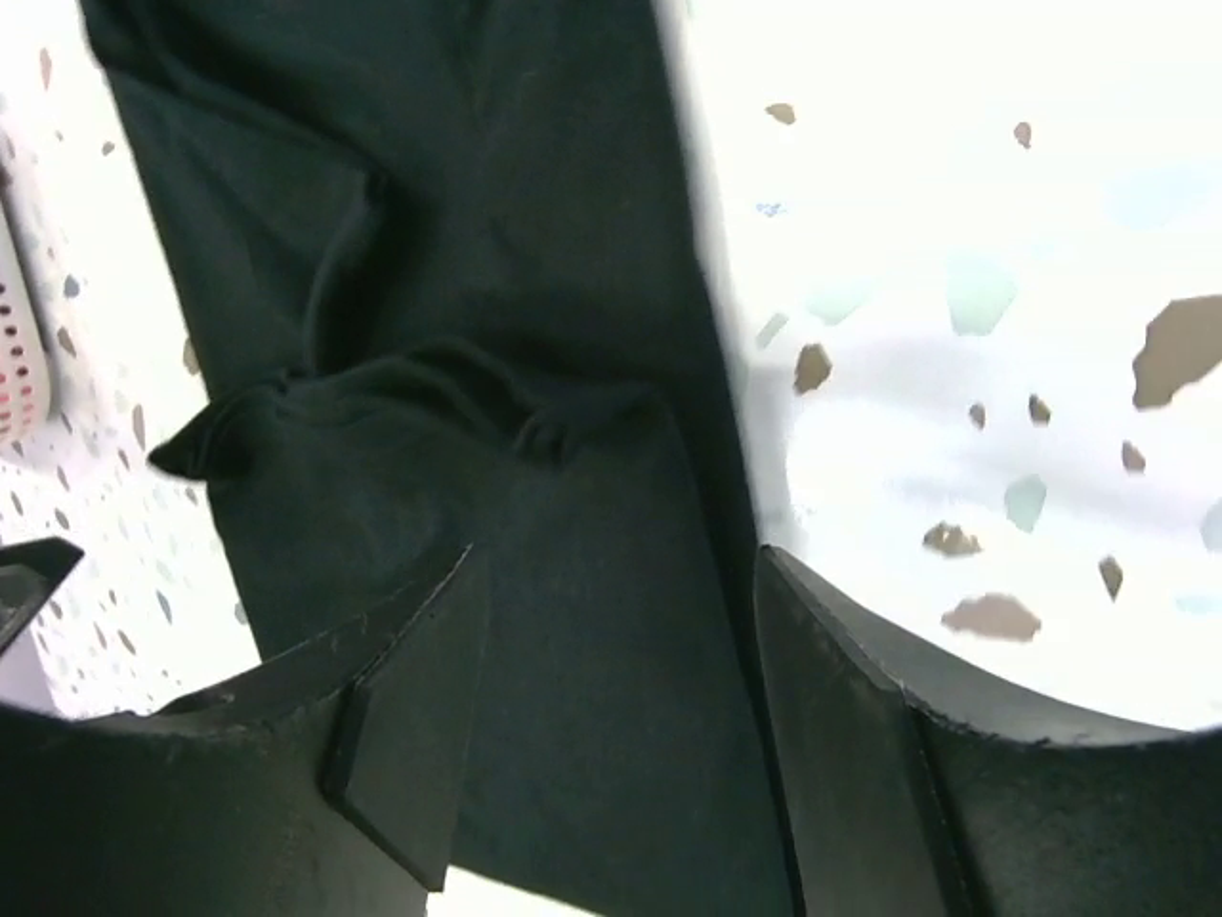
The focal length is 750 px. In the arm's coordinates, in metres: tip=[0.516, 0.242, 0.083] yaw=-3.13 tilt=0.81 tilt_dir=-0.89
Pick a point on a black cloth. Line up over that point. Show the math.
Black cloth: at (422, 214)
Where the gripper would land: (740, 490)
Gap right in the image ≈ -0.099 m
Gap up in the image ≈ 0.070 m
Image right, in the arm's axes = (cos(yaw), sin(yaw)) = (cos(-3.13), sin(-3.13)) = (-1.000, -0.012)
Image up, in the arm's axes = (-sin(yaw), cos(yaw)) = (0.012, -1.000)
Move = gap right × image right + gap up × image up = -0.099 × (-1.000, -0.012) + 0.070 × (0.012, -1.000) = (0.100, -0.069) m
New position = tip + move = (0.516, 0.242) + (0.100, -0.069) = (0.616, 0.173) m
Distance to move = √(0.100² + (-0.069)²) = 0.121 m
Already lined up (within 0.02 m)? 0.121 ≥ 0.02, so no
